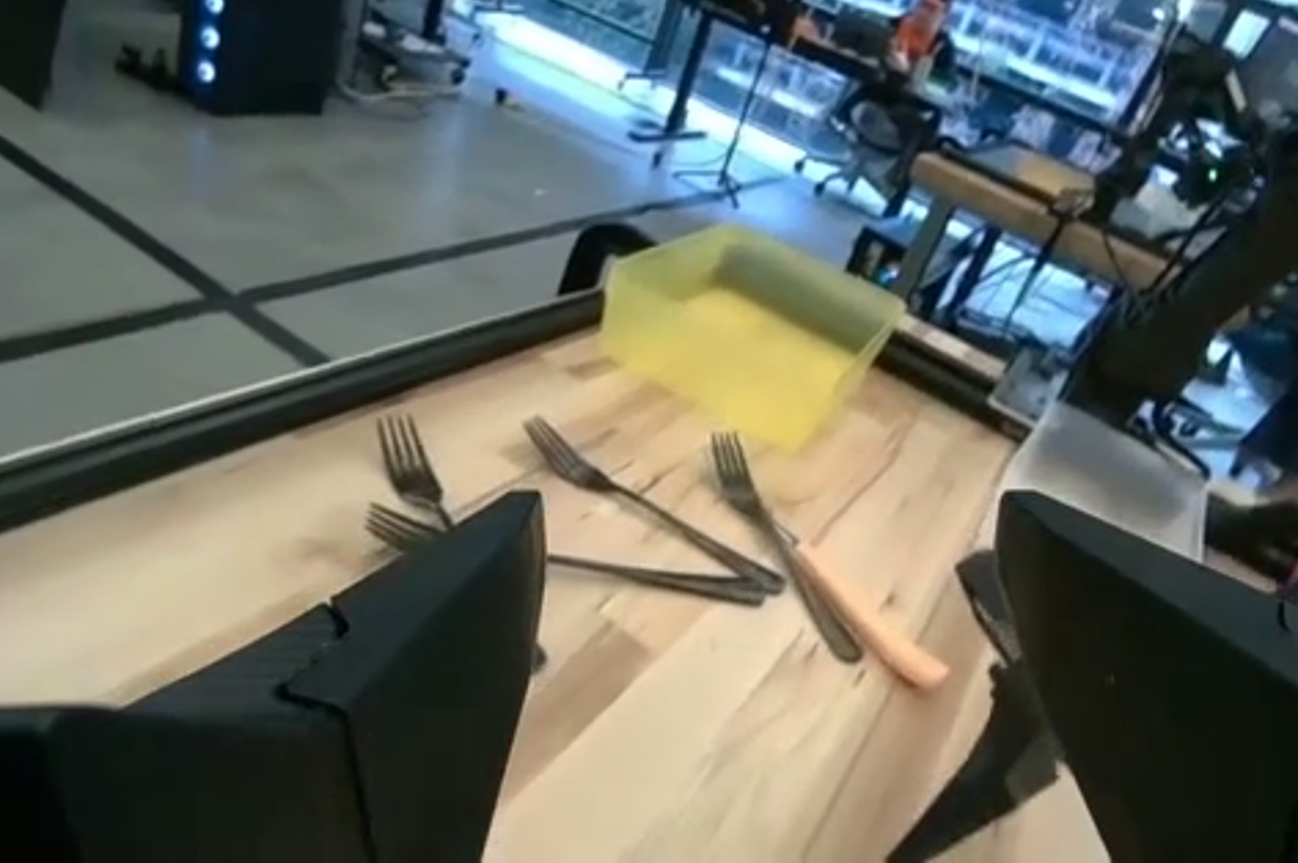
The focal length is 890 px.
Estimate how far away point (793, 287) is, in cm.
84.5
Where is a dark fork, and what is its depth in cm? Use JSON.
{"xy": [576, 468], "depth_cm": 52.3}
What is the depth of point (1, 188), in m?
2.17
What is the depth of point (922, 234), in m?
2.11
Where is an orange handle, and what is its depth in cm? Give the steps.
Position in the image: (886, 641)
Opposite edges: (801, 564), (937, 684)
Size in the image = √((937 − 801)² + (684 − 564)²) = 181 px
True size ≈ 9.7 cm
Depth = focal length × true size / size in the image = 890 × 9.7 / 181 = 47.7 cm
